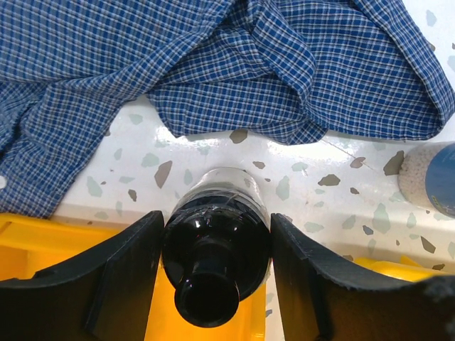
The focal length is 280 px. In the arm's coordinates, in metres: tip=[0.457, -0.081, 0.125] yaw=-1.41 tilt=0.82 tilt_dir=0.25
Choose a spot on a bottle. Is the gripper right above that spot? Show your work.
Bottle: at (217, 244)
Going straight down, the gripper lands at: (216, 218)
Gap right in the image ≈ 0.005 m
Gap up in the image ≈ -0.004 m
Image right, in the arm's axes = (cos(yaw), sin(yaw)) = (cos(-1.41), sin(-1.41)) = (0.160, -0.987)
Image up, in the arm's axes = (-sin(yaw), cos(yaw)) = (0.987, 0.160)
Move = gap right · image right + gap up · image up = 0.005 · (0.160, -0.987) + (-0.004) · (0.987, 0.160) = (-0.003, -0.006) m
Goal = tip + move = (0.457, -0.081) + (-0.003, -0.006) = (0.454, -0.087) m
Length of the move = √((-0.003)² + (-0.006)²) = 0.007 m
Lined up (within 0.02 m)? 0.007 < 0.02, so yes
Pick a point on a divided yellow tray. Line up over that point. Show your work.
Divided yellow tray: at (33, 244)
Going straight down, the gripper lands at: (216, 218)
Gap right in the image ≈ -0.162 m
Gap up in the image ≈ -0.038 m
Image right, in the arm's axes = (cos(yaw), sin(yaw)) = (cos(-1.41), sin(-1.41)) = (0.160, -0.987)
Image up, in the arm's axes = (-sin(yaw), cos(yaw)) = (0.987, 0.160)
Move = gap right · image right + gap up · image up = -0.162 · (0.160, -0.987) + (-0.038) · (0.987, 0.160) = (-0.063, 0.154) m
Goal = tip + move = (0.457, -0.081) + (-0.063, 0.154) = (0.394, 0.073) m
Length of the move = √((-0.063)² + 0.154²) = 0.166 m
Lined up already (within 0.02 m)? 0.166 ≥ 0.02, so no
